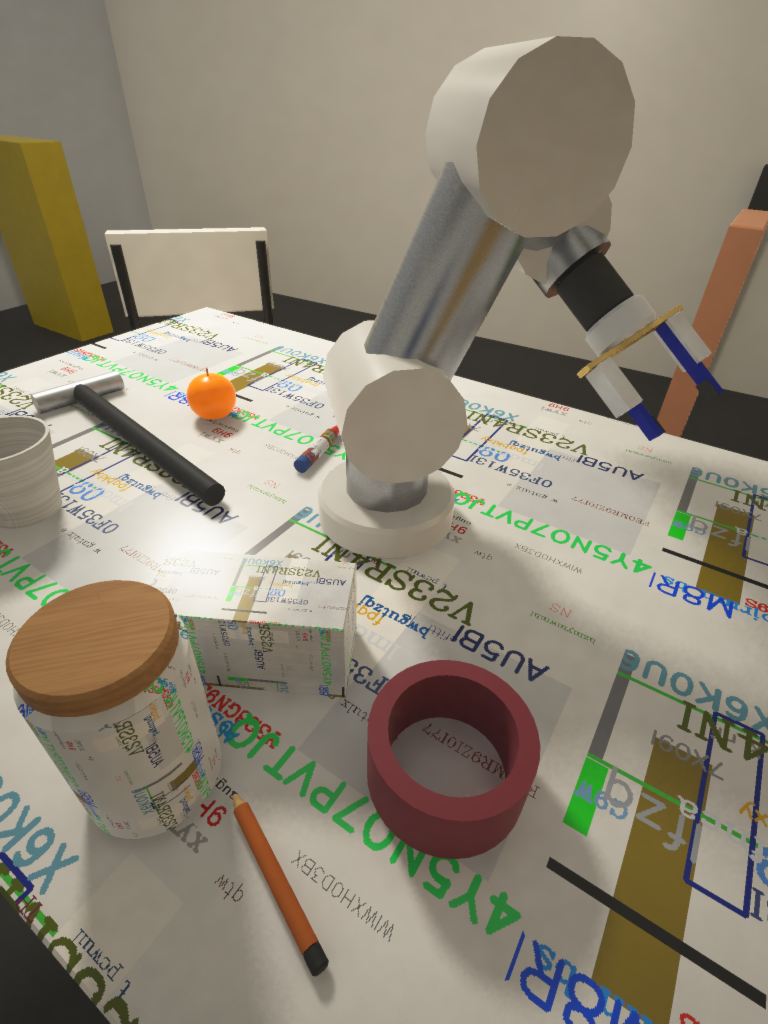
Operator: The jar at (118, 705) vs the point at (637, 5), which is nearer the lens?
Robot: jar at (118, 705)
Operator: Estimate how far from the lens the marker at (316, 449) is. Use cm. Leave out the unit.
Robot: 62.3
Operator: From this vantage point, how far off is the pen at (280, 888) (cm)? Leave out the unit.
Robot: 28.4
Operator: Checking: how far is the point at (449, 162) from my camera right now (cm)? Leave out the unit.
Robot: 37.5
